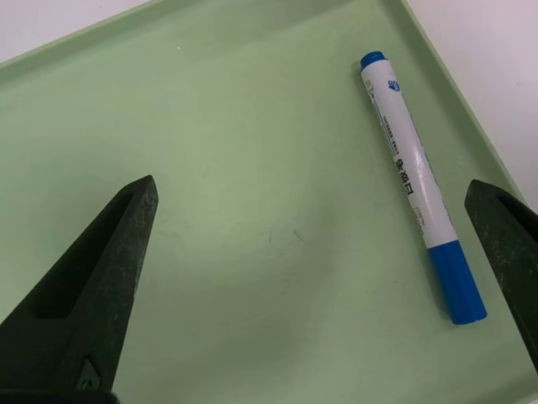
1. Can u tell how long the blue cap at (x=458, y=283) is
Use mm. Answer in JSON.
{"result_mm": 38}
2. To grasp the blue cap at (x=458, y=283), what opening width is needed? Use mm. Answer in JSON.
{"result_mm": 15}
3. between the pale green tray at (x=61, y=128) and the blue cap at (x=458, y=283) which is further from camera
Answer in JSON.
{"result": "pale green tray"}
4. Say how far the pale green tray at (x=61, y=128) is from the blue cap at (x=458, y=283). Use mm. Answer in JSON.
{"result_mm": 224}
